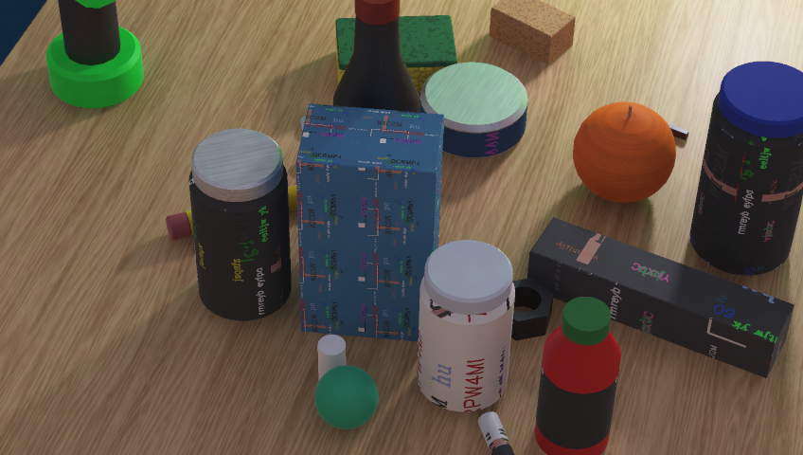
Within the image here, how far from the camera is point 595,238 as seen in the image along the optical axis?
4.260 ft

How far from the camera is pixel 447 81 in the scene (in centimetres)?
142.7

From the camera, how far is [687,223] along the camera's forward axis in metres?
1.366

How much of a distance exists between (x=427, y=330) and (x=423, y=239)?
0.062 meters

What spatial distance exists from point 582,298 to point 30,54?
1.915ft

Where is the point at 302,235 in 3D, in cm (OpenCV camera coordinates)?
(-6.7, 0.5, 121.2)

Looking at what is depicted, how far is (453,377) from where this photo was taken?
3.930 feet

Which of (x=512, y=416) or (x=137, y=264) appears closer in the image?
(x=512, y=416)

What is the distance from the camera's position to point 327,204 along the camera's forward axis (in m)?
1.190

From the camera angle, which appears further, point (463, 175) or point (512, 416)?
point (463, 175)

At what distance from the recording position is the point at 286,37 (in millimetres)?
1521

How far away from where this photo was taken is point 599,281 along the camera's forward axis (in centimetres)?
127.2

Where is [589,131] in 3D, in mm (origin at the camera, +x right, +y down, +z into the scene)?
(141, -72, 1349)

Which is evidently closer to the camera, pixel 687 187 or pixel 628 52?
pixel 687 187

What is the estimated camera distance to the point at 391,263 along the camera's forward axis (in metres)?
1.221

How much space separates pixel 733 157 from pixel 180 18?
524mm

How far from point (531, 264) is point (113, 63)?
0.386m
